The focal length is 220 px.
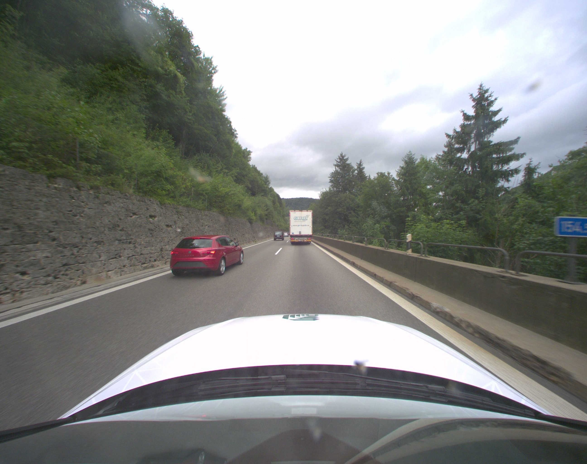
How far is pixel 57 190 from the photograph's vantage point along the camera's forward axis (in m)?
6.21

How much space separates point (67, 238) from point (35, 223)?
2.55 feet

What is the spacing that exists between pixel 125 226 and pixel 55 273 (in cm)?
304

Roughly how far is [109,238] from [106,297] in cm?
312

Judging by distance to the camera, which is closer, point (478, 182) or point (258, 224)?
point (478, 182)

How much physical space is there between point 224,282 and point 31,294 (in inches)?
164

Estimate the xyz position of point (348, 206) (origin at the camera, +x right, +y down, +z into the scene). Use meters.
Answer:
(10.67, -4.91, 45.87)

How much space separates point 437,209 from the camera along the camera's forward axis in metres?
15.7

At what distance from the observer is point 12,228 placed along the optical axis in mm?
4958

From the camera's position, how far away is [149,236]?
951 centimetres

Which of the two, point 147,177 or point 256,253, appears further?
point 256,253

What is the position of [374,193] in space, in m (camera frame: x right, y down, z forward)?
(12.20, -5.72, 34.63)

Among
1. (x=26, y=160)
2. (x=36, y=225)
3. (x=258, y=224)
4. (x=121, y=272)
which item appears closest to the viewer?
(x=36, y=225)

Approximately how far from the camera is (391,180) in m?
29.9

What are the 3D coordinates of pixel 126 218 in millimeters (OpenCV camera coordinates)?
(-6613, -458, 8462)

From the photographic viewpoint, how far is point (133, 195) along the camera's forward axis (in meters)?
9.25

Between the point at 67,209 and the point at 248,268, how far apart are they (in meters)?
5.82

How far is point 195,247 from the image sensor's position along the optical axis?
6.24 metres

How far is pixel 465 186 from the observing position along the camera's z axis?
15.0 meters

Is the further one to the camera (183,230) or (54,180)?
(183,230)

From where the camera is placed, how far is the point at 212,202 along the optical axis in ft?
61.5

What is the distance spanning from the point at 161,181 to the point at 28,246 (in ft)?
24.0

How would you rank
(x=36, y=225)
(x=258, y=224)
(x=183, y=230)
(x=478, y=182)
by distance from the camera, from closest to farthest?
(x=36, y=225)
(x=183, y=230)
(x=478, y=182)
(x=258, y=224)
